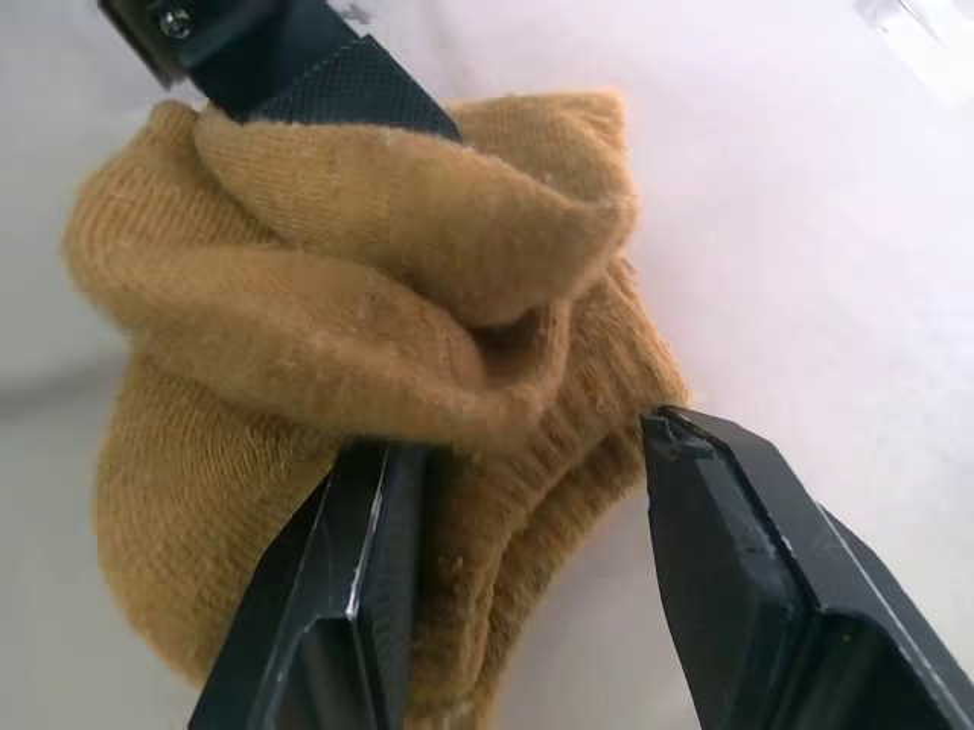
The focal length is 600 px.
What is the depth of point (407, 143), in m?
0.082
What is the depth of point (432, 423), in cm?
7.3
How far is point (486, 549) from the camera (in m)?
0.084
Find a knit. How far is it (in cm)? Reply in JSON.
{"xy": [315, 288], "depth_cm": 7.4}
